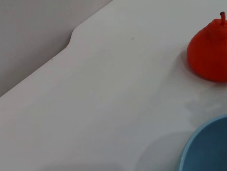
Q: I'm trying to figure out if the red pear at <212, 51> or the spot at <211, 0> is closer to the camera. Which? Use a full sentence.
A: When the red pear at <212, 51> and the spot at <211, 0> are compared by distance to the camera, the closer is the red pear at <212, 51>.
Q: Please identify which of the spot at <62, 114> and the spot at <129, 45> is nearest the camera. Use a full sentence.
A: Between the spot at <129, 45> and the spot at <62, 114>, the nearer to the camera turns out to be the spot at <62, 114>.
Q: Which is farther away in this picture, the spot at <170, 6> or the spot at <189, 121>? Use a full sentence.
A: Between the spot at <170, 6> and the spot at <189, 121>, the one lying at greater depth is the spot at <170, 6>.
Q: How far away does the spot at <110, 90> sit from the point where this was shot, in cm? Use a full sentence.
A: The photo places the spot at <110, 90> at a depth of 32.6 cm.
